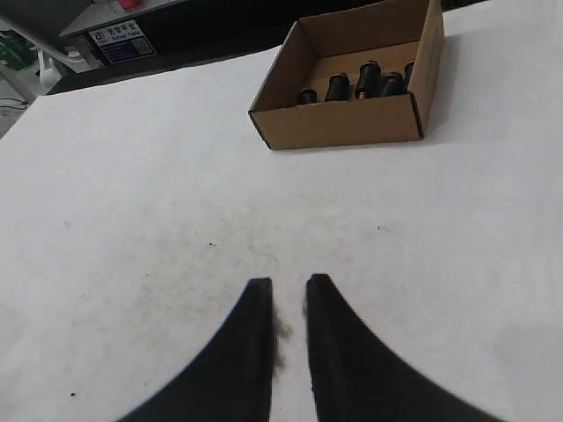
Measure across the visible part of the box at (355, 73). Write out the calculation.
True size: about 15.8 cm
Edge pixels: (264, 79), (438, 68)
Apparent size = sqrt((438 - 264)^2 + (79 - 68)^2) = 174 px
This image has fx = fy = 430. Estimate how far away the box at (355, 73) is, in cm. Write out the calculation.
Depth = focal length * true size / apparent size = 430 * 15.8 / 174 = 39.0 cm
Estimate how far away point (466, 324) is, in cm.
24.1
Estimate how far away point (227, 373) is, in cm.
8.1
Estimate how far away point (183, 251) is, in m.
0.378
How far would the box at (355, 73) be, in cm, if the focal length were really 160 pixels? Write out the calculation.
Depth = focal length * true size / apparent size = 160 * 15.8 / 174 = 14.5 cm
